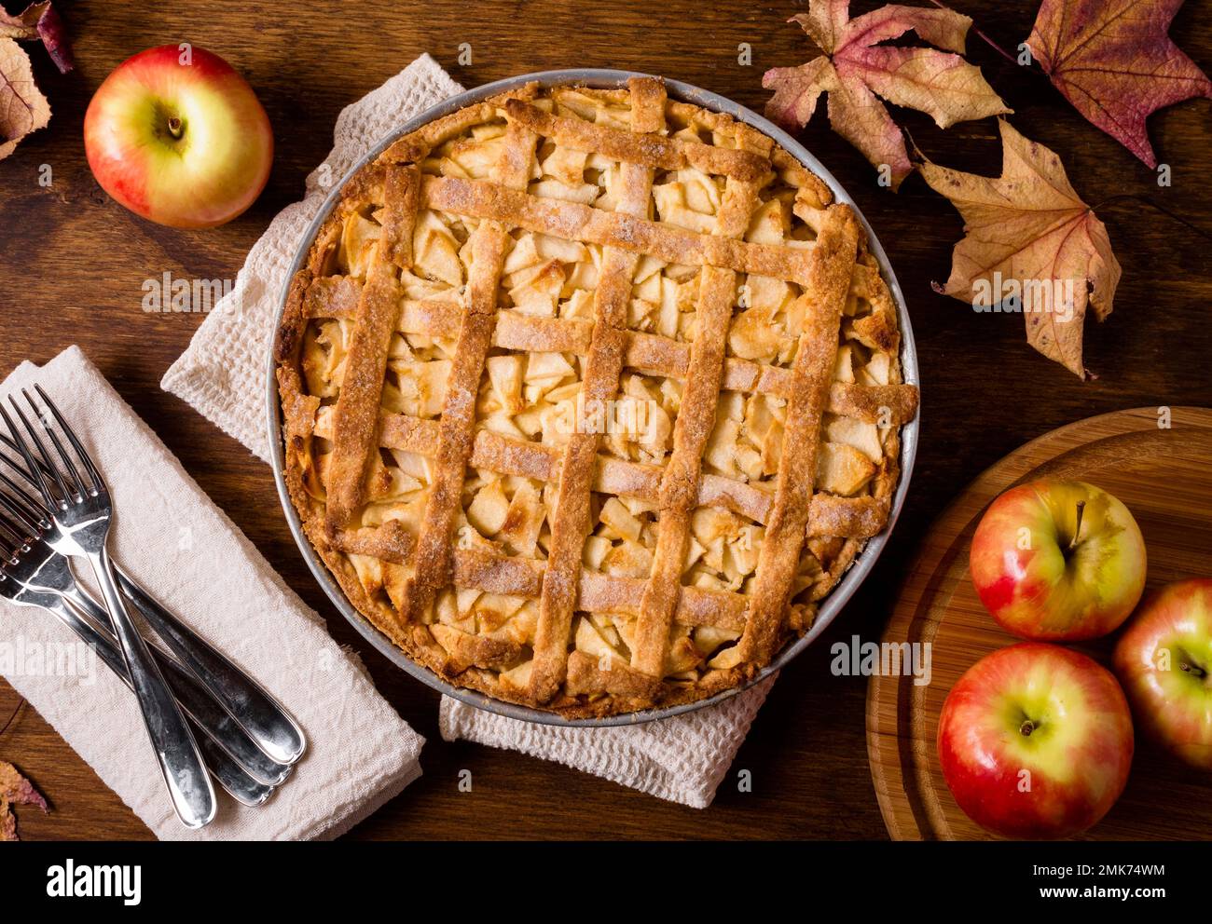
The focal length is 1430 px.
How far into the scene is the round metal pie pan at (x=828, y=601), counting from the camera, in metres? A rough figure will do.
0.55 m.
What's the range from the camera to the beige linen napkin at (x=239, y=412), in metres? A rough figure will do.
0.60 m.
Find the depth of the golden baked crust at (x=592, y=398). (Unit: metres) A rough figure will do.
0.54 m.
